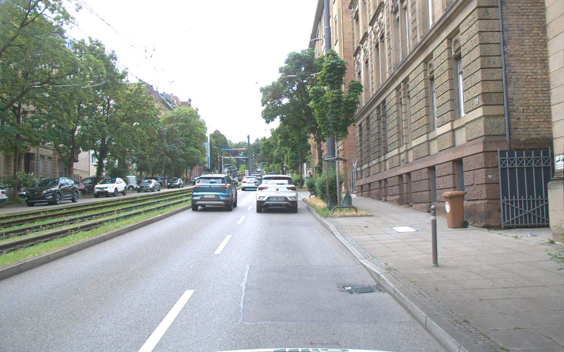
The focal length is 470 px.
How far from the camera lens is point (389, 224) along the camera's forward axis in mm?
13432

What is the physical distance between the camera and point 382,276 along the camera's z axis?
23.5ft

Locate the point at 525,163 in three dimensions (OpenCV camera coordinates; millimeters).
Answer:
(5960, -236, 11829)

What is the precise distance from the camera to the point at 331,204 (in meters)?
17.8

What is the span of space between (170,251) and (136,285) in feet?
9.73

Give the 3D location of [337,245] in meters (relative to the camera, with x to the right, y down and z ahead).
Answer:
(1.14, 1.54, 10.64)

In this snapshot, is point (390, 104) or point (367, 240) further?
point (390, 104)

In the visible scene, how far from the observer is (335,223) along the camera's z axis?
14119 mm

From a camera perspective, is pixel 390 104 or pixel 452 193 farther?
pixel 390 104

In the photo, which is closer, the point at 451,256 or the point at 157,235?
the point at 451,256

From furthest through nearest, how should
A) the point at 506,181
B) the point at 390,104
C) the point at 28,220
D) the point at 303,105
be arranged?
the point at 303,105 > the point at 390,104 > the point at 28,220 > the point at 506,181

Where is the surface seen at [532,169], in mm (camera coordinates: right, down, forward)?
(6189, -101, 11937)

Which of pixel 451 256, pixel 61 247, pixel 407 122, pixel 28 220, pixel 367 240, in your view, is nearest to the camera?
pixel 451 256

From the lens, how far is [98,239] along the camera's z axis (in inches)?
413

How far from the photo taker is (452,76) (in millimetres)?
14354

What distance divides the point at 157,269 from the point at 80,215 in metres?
12.6

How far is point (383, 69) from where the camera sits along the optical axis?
2335cm

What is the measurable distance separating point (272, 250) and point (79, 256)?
3.75 m

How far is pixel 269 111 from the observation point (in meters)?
27.0

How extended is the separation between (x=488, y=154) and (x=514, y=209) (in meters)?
1.44

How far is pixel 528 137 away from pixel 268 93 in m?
16.8

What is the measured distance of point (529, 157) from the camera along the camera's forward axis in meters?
11.8

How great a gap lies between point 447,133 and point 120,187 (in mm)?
34253
